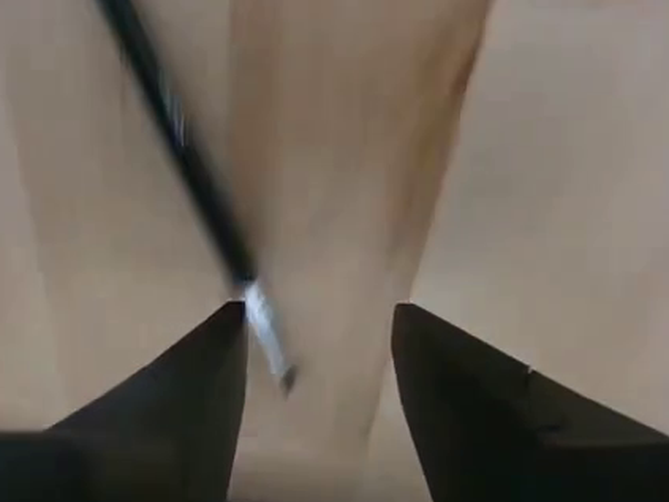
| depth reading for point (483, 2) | 9.4 centimetres |
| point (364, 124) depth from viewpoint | 10.6 centimetres |
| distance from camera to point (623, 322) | 13.3 centimetres |
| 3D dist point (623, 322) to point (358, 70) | 9.0 centimetres |
